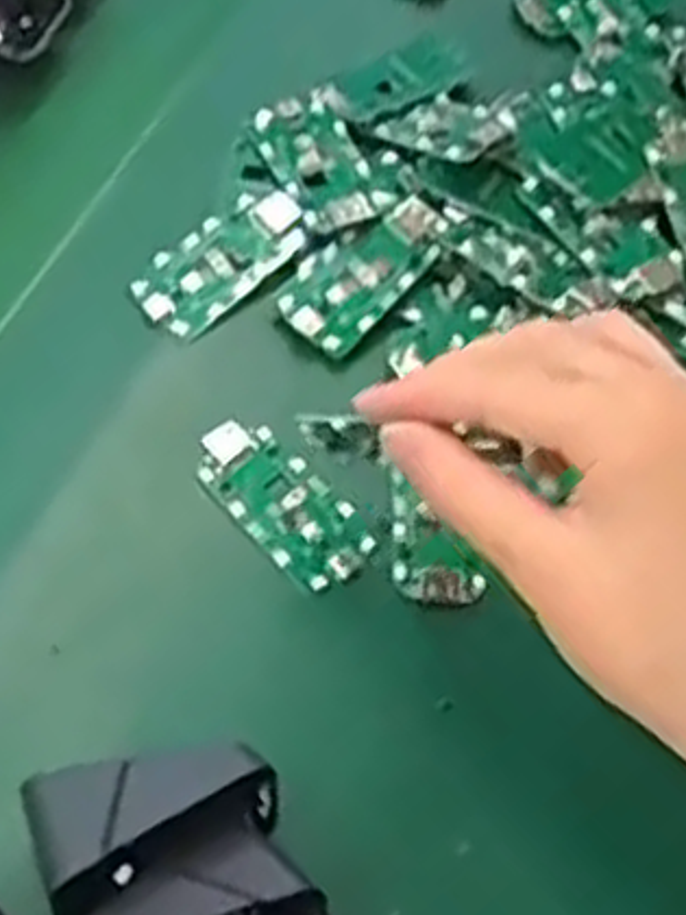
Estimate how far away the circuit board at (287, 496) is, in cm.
45.9
